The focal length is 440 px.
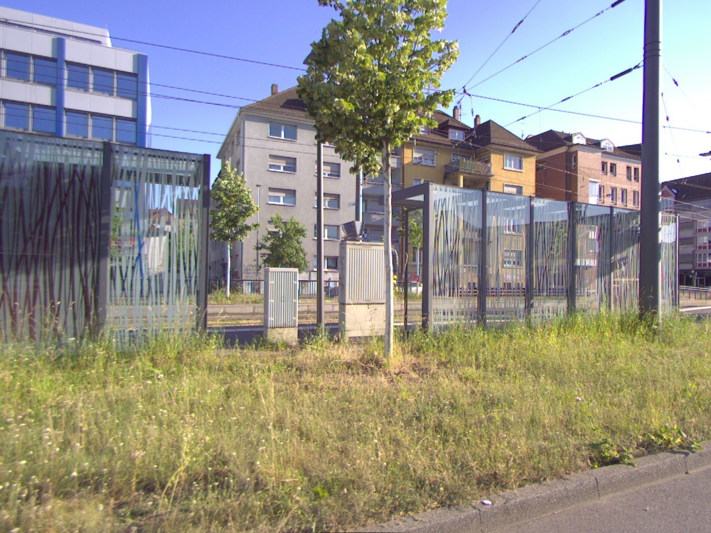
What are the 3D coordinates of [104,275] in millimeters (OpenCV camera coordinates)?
(-3190, 111, 5620)

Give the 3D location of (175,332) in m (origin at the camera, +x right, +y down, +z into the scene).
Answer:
(-2.28, 0.80, 5.59)

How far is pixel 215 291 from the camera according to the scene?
19.4m

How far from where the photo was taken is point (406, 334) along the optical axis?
682 cm

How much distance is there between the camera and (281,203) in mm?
38347

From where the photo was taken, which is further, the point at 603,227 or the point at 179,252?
the point at 603,227

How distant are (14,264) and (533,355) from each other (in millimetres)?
6883

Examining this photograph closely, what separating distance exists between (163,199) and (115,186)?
0.58 meters

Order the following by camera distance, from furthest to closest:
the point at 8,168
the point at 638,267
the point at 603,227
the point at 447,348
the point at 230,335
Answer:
the point at 603,227 → the point at 638,267 → the point at 230,335 → the point at 447,348 → the point at 8,168

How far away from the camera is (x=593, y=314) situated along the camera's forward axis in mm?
9074

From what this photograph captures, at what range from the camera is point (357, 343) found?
6669mm

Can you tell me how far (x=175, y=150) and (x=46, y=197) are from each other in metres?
1.62

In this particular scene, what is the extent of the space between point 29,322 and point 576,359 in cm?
723

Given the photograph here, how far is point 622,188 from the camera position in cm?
5629

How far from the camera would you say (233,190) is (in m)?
19.6

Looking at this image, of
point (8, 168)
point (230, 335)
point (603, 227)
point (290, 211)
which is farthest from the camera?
point (290, 211)

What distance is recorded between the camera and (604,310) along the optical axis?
30.2 ft

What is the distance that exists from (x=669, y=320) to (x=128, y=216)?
32.3 ft

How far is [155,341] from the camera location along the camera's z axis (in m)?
5.42

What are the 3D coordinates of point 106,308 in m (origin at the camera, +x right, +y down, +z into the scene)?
(-3.11, 0.50, 5.52)

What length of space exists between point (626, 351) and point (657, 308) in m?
3.47

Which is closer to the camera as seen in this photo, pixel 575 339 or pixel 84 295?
pixel 84 295

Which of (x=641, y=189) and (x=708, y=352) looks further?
(x=641, y=189)
